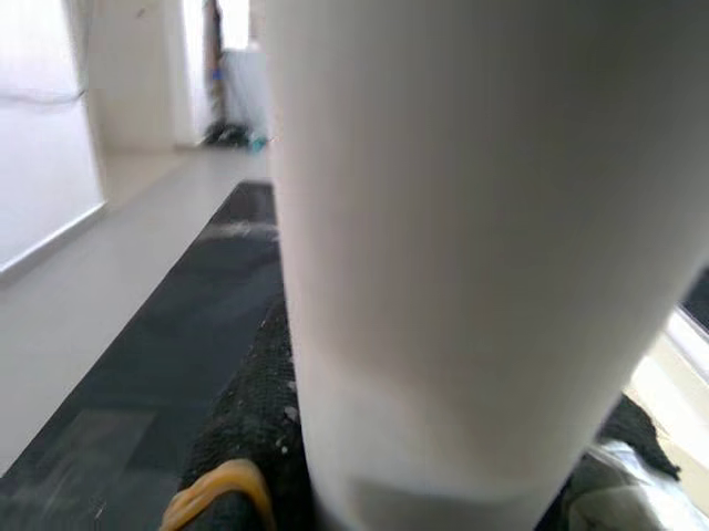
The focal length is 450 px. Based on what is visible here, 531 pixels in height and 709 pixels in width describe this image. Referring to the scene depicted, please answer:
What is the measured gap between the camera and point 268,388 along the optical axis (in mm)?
69

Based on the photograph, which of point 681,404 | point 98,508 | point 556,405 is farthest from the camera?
point 681,404

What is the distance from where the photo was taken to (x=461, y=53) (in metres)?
0.04

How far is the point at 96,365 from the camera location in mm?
334

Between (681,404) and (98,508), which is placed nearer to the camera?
(98,508)

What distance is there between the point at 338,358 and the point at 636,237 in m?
0.04

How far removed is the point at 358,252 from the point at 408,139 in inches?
0.59

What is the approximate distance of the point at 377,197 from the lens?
50mm

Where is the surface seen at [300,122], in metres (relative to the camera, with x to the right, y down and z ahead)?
(-0.007, -0.016, 0.051)

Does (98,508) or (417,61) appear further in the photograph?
(98,508)

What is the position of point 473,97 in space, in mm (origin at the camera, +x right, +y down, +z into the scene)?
(11, -16, 44)

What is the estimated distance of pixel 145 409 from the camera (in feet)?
1.00

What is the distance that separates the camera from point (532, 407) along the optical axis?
0.06m

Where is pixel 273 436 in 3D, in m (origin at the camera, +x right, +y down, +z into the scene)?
(-0.013, 0.026, 0.066)

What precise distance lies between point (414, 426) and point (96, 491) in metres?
0.28

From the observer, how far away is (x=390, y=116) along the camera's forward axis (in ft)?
0.15

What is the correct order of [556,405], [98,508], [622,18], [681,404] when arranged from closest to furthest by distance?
[622,18], [556,405], [98,508], [681,404]

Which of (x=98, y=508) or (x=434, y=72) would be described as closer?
(x=434, y=72)

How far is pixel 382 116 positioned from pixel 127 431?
0.32 meters

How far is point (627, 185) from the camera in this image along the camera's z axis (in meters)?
0.04

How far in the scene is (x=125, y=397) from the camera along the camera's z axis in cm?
31.3

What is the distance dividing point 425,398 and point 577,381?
0.02m

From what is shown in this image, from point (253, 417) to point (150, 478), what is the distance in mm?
254
